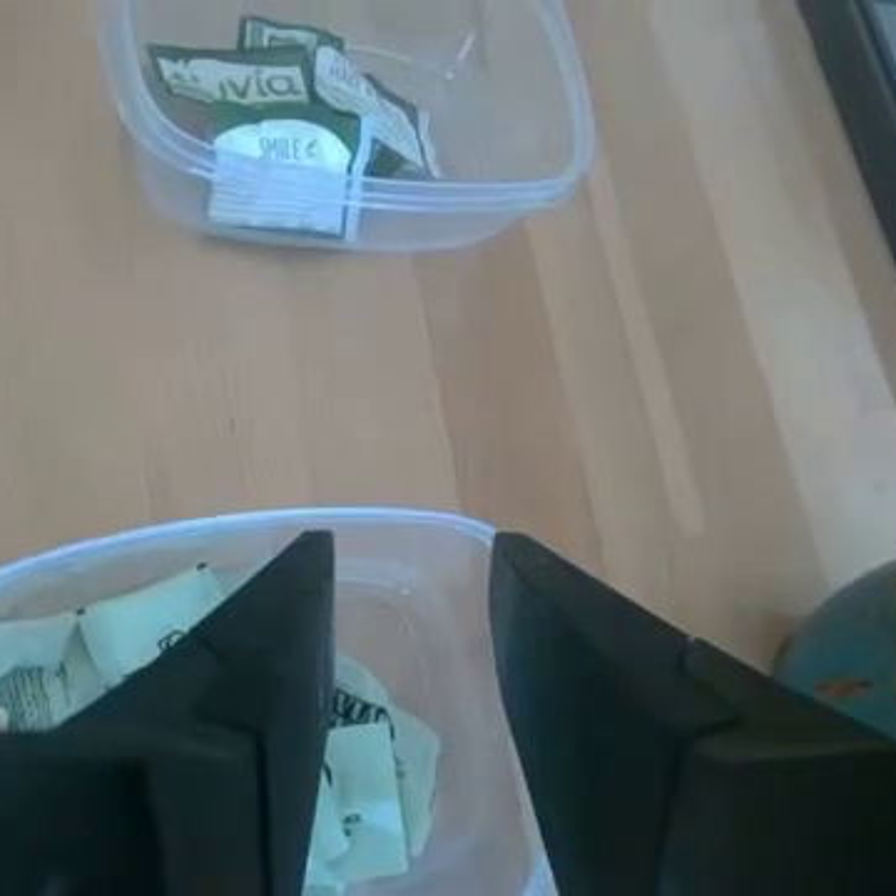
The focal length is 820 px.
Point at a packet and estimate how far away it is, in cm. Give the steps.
Position in the image: (262, 75)
Edge pixels: (160, 75), (312, 75)
Size in pixels = 312 - 160 = 152 px
Physical size ≈ 4.7 cm
Depth = focal length · physical size / size in pixels = 820 · 4.7 / 152 = 25.4 cm
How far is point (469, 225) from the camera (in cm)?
27.1
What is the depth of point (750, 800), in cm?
5.2
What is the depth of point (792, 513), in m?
0.29
